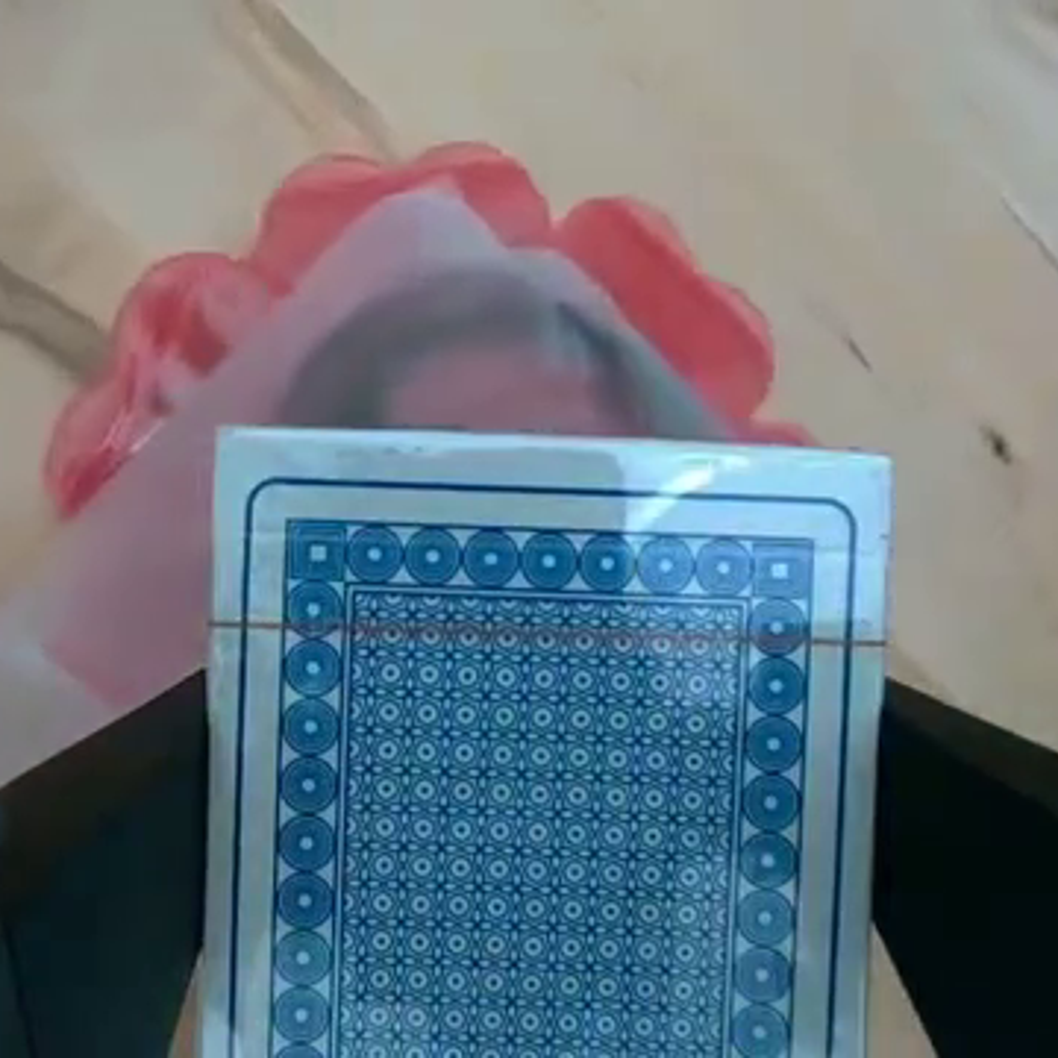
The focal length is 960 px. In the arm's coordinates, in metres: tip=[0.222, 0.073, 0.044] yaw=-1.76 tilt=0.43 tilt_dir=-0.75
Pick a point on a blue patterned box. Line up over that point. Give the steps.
Blue patterned box: at (548, 636)
Going straight down, the gripper lands at: (519, 696)
Error right in the picture ~ -0.002 m
Error up in the picture ~ 0.008 m
Picture right, in the arm's axes = (cos(yaw), sin(yaw)) = (cos(-1.76), sin(-1.76)) = (-0.188, -0.982)
Picture up, in the arm's axes = (-sin(yaw), cos(yaw)) = (0.982, -0.188)
Move = error right * picture right + error up * picture up = -0.002 * (-0.188, -0.982) + 0.008 * (0.982, -0.188) = (0.008, 0.000) m
Goal = tip + move = (0.222, 0.073) + (0.008, 0.000) = (0.230, 0.073) m
Length of the move = sqrt(0.008**2 + 0.000**2) = 0.008 m
Lined up to begin with (within 0.02 m)? 0.008 < 0.02, so yes
